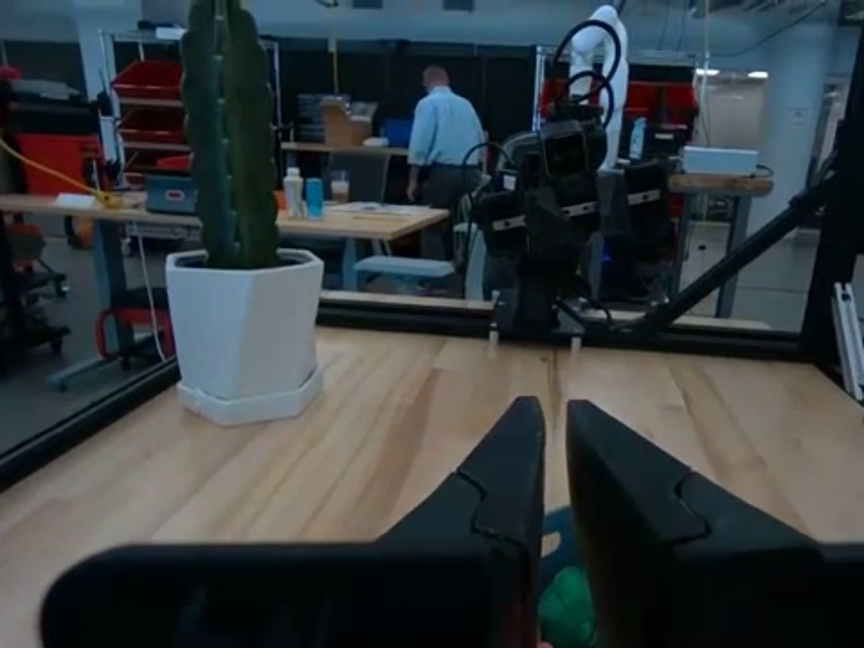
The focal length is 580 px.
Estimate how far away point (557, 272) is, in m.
0.761
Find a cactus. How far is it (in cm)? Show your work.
Pixel: (227, 92)
Opposite edges: (187, 137), (271, 130)
Apparent size = √((271 − 187)² + (137 − 130)²) = 84 px
Real size ≈ 6.7 cm
Depth = focal length × real size / apparent size = 580 × 6.7 / 84 = 46.3 cm
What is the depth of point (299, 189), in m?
2.346
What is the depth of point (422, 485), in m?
0.446
